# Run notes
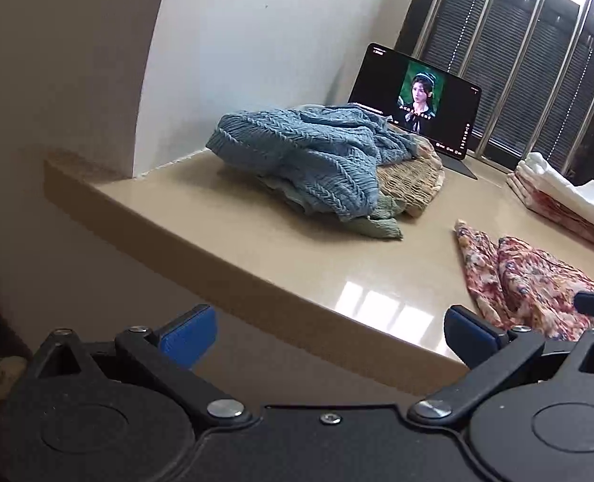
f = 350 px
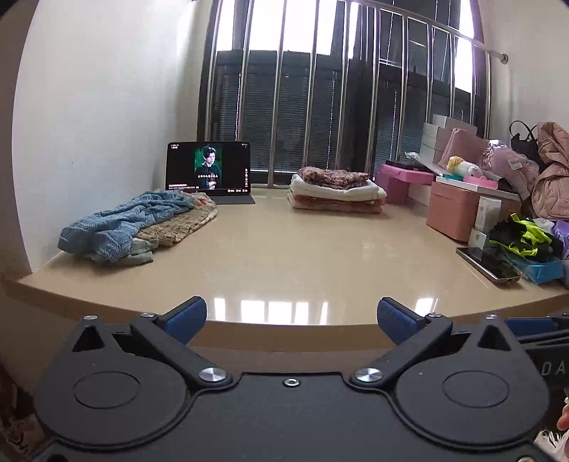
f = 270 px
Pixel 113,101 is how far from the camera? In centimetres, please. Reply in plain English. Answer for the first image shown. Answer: Relative to the camera, pixel 113,101 sits at a depth of 23.7 centimeters.
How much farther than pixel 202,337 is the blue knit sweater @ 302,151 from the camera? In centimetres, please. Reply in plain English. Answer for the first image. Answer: The blue knit sweater @ 302,151 is farther from the camera than pixel 202,337 by 17.2 centimeters.
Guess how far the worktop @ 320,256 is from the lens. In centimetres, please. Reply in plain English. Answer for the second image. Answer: The range from the camera to the worktop @ 320,256 is 44.8 centimeters.
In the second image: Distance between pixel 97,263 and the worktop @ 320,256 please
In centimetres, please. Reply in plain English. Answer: The vector from pixel 97,263 to the worktop @ 320,256 has a length of 37.8 centimeters.
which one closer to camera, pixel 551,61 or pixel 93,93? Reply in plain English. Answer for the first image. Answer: Weighing pixel 551,61 against pixel 93,93 for camera distance, the nearer is pixel 93,93.
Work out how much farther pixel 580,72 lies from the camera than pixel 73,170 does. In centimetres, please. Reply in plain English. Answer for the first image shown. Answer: Pixel 580,72 is farther from the camera than pixel 73,170 by 39.7 centimeters.
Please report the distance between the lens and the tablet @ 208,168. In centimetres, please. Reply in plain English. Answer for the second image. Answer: Seen from the camera, the tablet @ 208,168 lies at a depth of 82.4 centimeters.
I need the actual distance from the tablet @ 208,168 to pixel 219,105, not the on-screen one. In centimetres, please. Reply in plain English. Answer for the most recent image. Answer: Measured in 3D, the distance from the tablet @ 208,168 to pixel 219,105 is 33.5 centimeters.
